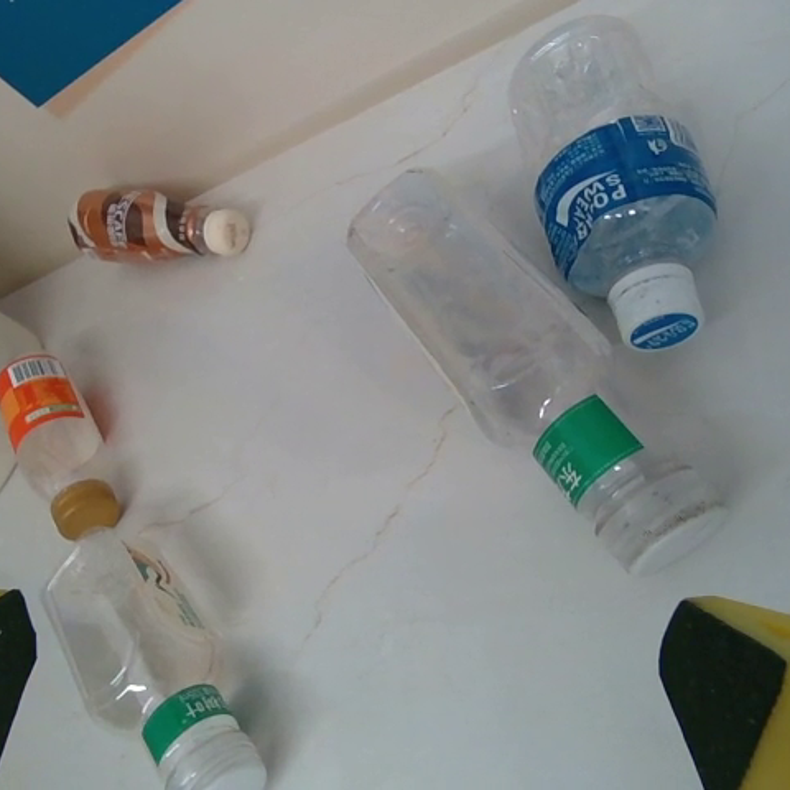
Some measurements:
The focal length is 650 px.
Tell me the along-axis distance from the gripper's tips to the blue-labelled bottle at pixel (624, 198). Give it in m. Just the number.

0.186

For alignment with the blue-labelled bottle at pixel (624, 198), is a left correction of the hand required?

No

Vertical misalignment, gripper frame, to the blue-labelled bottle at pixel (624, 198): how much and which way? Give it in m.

up: 0.029

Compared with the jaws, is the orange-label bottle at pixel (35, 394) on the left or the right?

left

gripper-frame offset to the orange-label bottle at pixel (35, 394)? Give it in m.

left: 0.219 / down: 0.133 / forward: 0.338

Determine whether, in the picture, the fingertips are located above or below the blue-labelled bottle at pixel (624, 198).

Below

